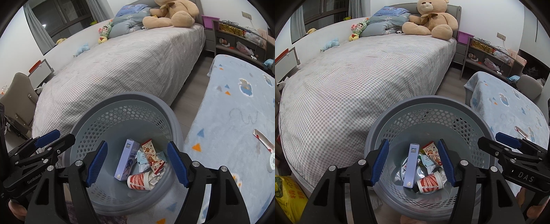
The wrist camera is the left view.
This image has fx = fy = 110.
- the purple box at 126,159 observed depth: 13.2in
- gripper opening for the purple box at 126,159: 2.1in
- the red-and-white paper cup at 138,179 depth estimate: 11.6in
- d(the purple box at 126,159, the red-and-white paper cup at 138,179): 3.2in
